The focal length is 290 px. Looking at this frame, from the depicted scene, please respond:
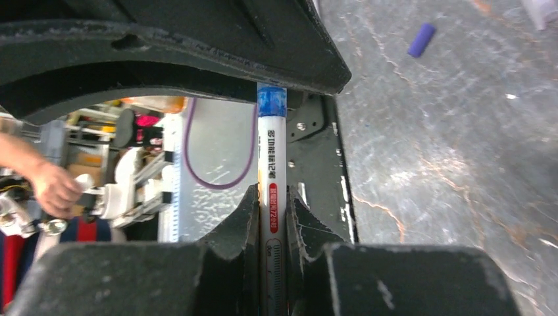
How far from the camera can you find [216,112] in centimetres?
59.7

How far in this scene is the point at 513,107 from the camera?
0.724 feet

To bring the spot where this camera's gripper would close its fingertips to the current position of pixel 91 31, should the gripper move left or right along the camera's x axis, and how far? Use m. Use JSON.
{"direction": "left", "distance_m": 0.041}

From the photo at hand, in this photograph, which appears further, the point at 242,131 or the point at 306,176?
the point at 242,131

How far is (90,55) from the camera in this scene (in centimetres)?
7.4

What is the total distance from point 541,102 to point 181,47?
0.846ft

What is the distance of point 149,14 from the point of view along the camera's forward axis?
0.238ft

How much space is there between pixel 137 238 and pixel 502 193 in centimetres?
97.0

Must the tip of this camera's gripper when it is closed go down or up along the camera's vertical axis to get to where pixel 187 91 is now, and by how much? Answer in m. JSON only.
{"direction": "up", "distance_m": 0.046}

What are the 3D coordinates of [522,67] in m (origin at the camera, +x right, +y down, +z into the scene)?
(0.192, -0.072, 0.221)

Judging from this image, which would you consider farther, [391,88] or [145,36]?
[391,88]

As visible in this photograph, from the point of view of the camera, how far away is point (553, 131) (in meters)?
0.202

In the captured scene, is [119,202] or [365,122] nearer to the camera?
[365,122]

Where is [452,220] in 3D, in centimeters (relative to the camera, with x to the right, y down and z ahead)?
(14.9, 5.2, 24.1)

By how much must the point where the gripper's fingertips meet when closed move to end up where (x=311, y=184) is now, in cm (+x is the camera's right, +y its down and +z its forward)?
(4.5, 1.5, 21.6)

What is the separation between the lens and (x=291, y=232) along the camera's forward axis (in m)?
0.090

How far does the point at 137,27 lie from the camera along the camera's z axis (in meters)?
0.070

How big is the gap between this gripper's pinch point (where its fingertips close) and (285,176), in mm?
41

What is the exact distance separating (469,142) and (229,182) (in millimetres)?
375

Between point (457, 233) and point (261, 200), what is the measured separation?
0.207m

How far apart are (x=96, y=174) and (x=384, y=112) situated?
341.4cm

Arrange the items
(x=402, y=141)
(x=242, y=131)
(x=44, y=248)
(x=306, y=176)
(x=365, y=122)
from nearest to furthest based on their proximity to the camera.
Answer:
(x=402, y=141) → (x=365, y=122) → (x=306, y=176) → (x=242, y=131) → (x=44, y=248)

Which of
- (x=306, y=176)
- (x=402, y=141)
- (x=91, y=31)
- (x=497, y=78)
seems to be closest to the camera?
(x=91, y=31)

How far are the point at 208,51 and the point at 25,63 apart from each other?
0.044 m

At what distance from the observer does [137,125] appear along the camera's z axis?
2216mm

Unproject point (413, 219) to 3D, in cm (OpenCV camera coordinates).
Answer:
(12.7, 5.7, 26.5)

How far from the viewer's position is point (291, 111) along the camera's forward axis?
0.405 meters
